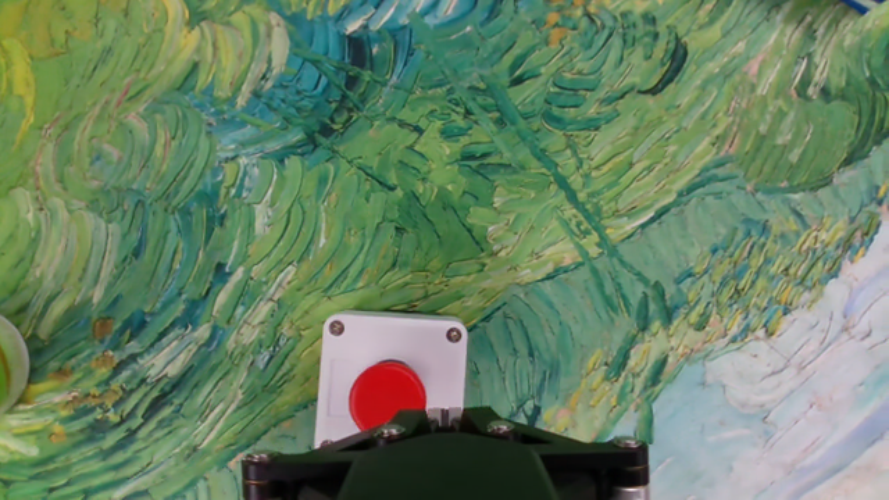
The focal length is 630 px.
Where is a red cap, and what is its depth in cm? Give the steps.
Position in the image: (386, 393)
Opposite edges: (350, 404), (419, 379)
Apparent size = √((419 - 350)² + (404 - 379)²) = 73 px
Actual size ≈ 3.3 cm
Distance from the camera = focal length · actual size / apparent size = 630 · 3.3 / 73 = 28.5 cm
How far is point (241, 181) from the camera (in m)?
0.378
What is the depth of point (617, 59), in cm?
38.3
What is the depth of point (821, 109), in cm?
38.5
